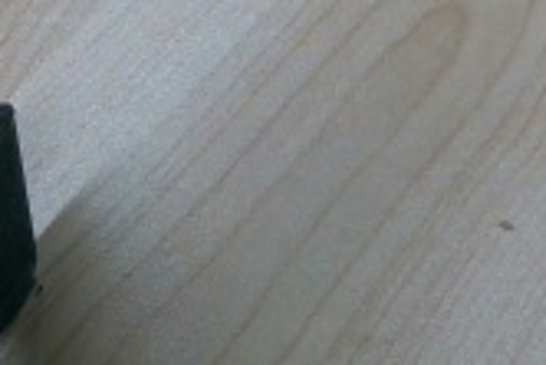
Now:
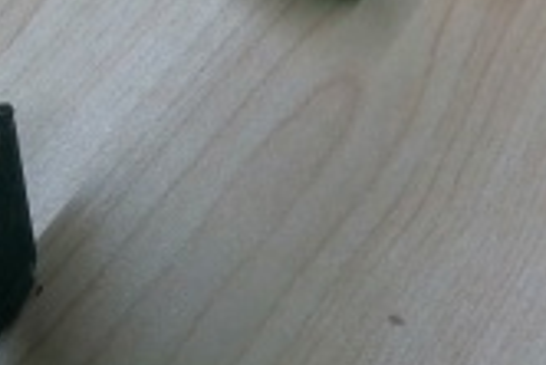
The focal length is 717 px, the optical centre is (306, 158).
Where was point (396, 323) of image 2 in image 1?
[507, 229]
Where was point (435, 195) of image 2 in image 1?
[541, 115]
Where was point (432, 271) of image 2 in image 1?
[540, 183]
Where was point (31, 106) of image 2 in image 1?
[154, 22]
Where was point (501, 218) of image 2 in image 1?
out of view
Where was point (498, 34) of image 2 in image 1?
out of view
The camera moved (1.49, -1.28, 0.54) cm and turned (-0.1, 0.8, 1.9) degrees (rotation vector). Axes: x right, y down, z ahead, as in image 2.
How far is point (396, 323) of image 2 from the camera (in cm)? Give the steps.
Match in image 1: (507, 229)
Lens distortion: small
With the camera's turn undone = (507, 229) rotated by (0.1, -0.8, -1.9) degrees = (498, 221)
Shift in x = 498 - 396 = 102 px
Pixels from centre = 498 - 306 = 192 px
Depth = (focal length × move right - pixels from centre × move ahead) / shift = (717 × 1.49 - 192 × 0.54) / 102 = (1068.33 - 103.68) / 102 = 964.65 / 102 = 9.5 cm
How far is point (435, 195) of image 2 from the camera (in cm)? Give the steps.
Match in image 1: (541, 115)
Lens distortion: small
With the camera's turn undone = (541, 115) rotated by (0.1, -0.8, -1.9) degrees = (528, 106)
Shift in x = 528 - 435 = 93 px
Pixels from centre = 528 - 306 = 222 px
Depth = (focal length × move right - pixels from centre × move ahead) / shift = (717 × 1.49 - 222 × 0.54) / 93 = (1068.33 - 119.88) / 93 = 948.45 / 93 = 10.2 cm
